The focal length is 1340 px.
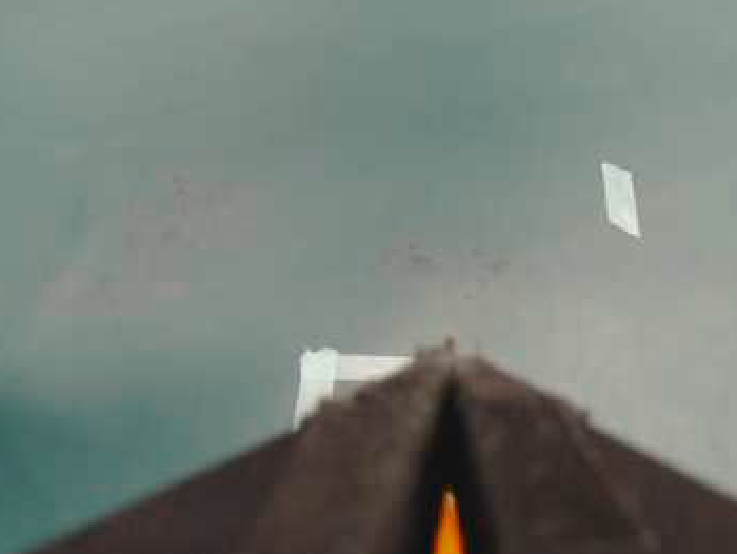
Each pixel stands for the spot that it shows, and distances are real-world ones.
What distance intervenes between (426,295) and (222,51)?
179 mm

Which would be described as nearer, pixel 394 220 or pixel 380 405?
pixel 380 405

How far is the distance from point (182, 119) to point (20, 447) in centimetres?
18.1

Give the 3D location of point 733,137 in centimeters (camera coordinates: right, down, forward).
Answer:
(15.5, -5.9, 56.6)

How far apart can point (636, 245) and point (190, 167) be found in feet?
0.603

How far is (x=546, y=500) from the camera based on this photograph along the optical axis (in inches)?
3.20

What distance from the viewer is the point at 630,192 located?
54.1cm

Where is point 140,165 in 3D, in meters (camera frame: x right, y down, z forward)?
(-0.093, -0.046, 0.557)

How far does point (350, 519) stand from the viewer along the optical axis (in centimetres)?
7.8

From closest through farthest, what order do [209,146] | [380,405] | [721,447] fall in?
[380,405] → [721,447] → [209,146]

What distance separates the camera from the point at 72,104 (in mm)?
587

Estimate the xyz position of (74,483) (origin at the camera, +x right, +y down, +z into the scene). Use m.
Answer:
(-0.096, 0.067, 0.440)

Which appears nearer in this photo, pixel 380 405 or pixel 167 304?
pixel 380 405

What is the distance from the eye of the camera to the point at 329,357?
1.564 feet

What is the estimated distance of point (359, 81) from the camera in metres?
0.594

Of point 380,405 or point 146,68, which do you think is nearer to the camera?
point 380,405

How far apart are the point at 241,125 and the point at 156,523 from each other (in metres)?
0.503

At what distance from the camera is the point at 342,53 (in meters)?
0.608

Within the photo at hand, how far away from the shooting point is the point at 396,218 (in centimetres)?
53.1

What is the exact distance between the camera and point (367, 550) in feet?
0.242

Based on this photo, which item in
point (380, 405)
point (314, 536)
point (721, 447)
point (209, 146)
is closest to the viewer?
point (314, 536)

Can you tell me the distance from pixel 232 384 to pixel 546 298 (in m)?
0.121

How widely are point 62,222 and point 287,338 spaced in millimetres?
111
